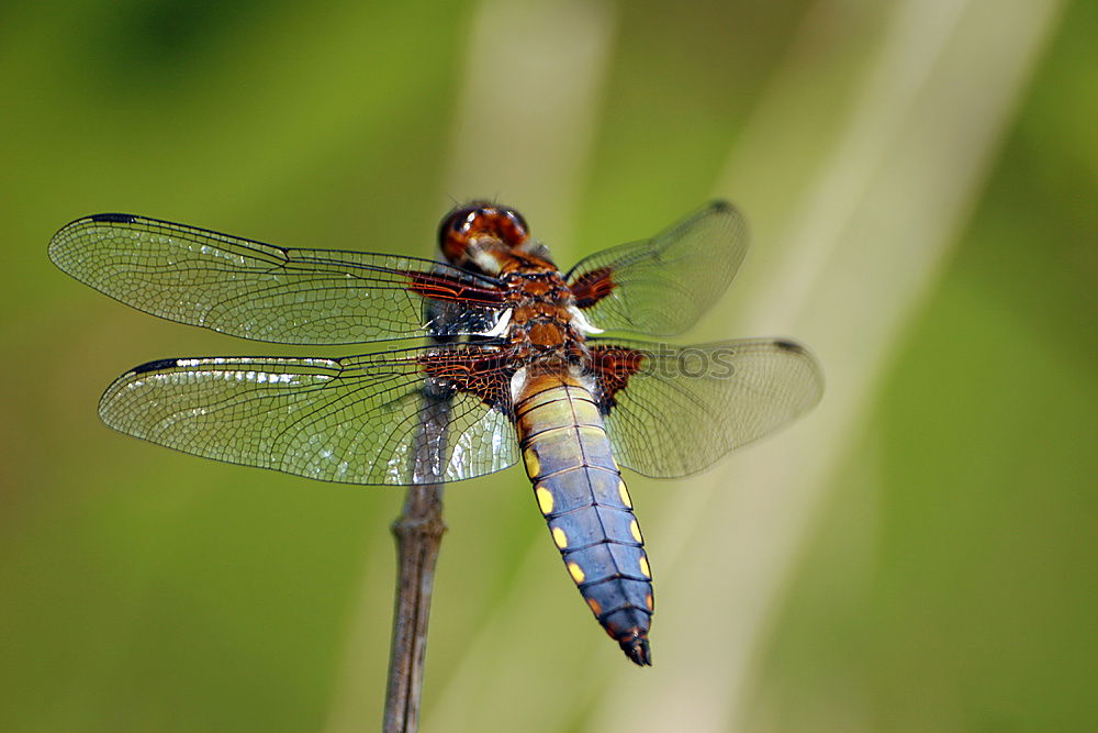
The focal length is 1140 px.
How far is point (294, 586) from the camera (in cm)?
12.3
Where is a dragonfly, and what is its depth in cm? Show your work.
Position in the image: (456, 366)
Edges: (49, 256), (807, 410)
Size in the image = √((807 - 49)² + (410 - 256)²) = 773 px
True size ≈ 6.1 cm
Distance from the camera = focal length × true size / size in the image = 1140 × 6.1 / 773 = 9.0 cm
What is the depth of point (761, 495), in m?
0.125
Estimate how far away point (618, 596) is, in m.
0.082
